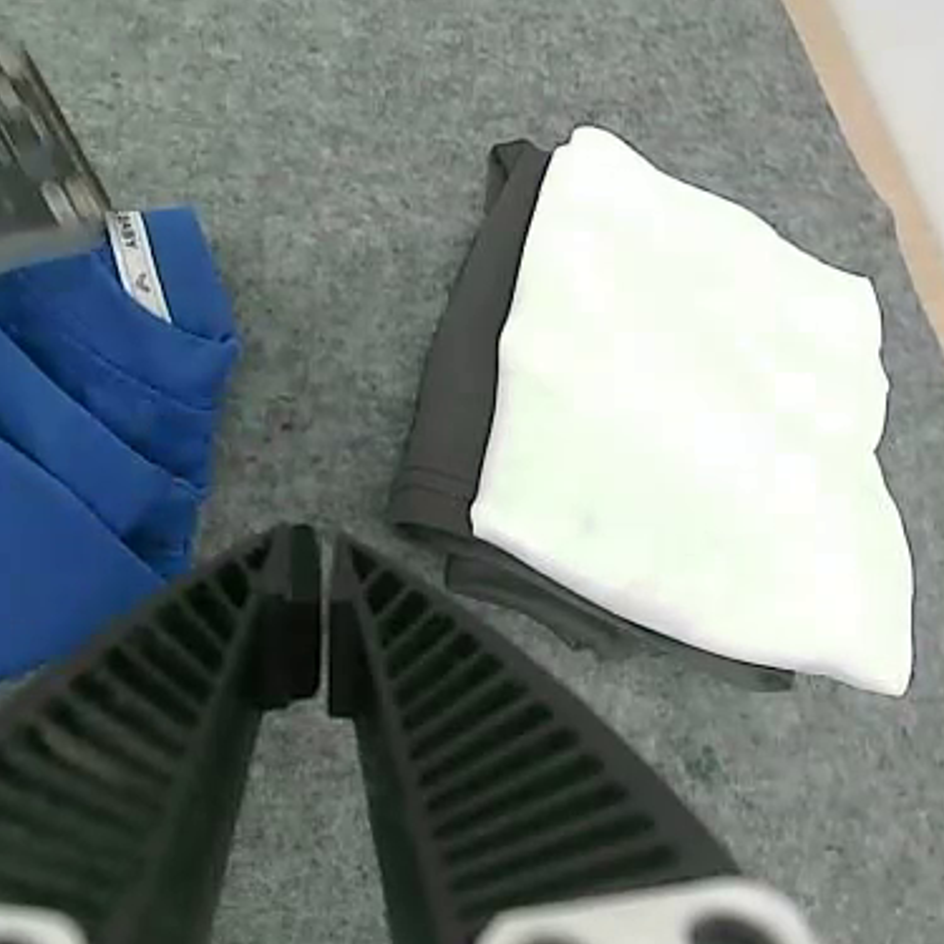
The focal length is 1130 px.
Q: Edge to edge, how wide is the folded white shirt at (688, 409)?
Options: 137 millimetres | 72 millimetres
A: 137 millimetres
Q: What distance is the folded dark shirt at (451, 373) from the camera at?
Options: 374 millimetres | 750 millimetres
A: 374 millimetres
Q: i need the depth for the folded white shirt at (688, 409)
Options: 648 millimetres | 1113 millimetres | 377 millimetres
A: 377 millimetres
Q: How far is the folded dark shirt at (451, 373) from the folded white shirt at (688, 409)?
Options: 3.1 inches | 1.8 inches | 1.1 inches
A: 3.1 inches
